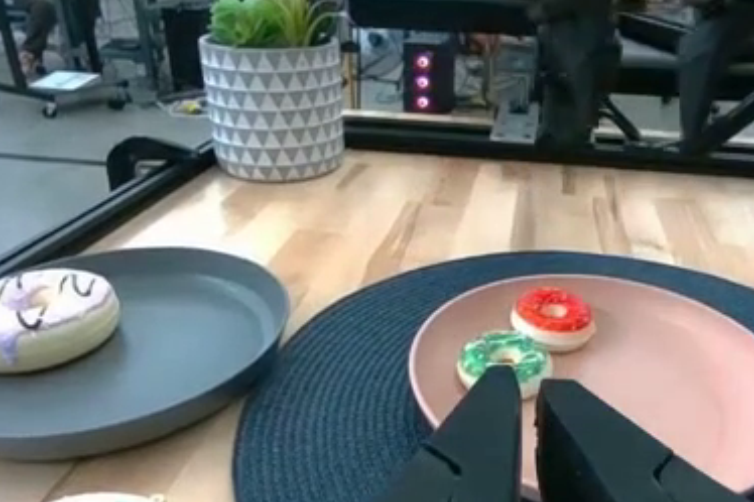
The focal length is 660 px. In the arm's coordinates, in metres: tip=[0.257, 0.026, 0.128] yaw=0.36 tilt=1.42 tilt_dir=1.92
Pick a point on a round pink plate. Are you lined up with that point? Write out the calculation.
Round pink plate: at (682, 369)
Going straight down, the gripper lands: below the image
Offset right in the image ≈ 0.114 m
Offset up in the image ≈ 0.219 m
Image right, in the arm's axes = (cos(yaw), sin(yaw)) = (cos(0.36), sin(0.36)) = (0.936, 0.352)
Image up, in the arm's axes = (-sin(yaw), cos(yaw)) = (-0.352, 0.936)
Move = offset right * image right + offset up * image up = 0.114 * (0.936, 0.352) + 0.219 * (-0.352, 0.936) = (0.030, 0.245) m
Goal = tip + move = (0.257, 0.026) + (0.030, 0.245) = (0.287, 0.271) m
Length of the move = sqrt(0.030^2 + 0.245^2) = 0.247 m
Lined up (within 0.02 m)? 0.247 >= 0.02, so no
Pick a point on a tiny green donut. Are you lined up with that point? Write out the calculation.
Tiny green donut: at (503, 347)
Going straight down, the gripper lands: below the image
Offset right in the image ≈ 0.010 m
Offset up in the image ≈ 0.215 m
Image right, in the arm's axes = (cos(yaw), sin(yaw)) = (cos(0.36), sin(0.36)) = (0.936, 0.352)
Image up, in the arm's axes = (-sin(yaw), cos(yaw)) = (-0.352, 0.936)
Move = offset right * image right + offset up * image up = 0.010 * (0.936, 0.352) + 0.215 * (-0.352, 0.936) = (-0.066, 0.205) m
Goal = tip + move = (0.257, 0.026) + (-0.066, 0.205) = (0.191, 0.231) m
Length of the move = sqrt((-0.066)^2 + 0.205^2) = 0.215 m
Lined up (within 0.02 m)? 0.215 >= 0.02, so no
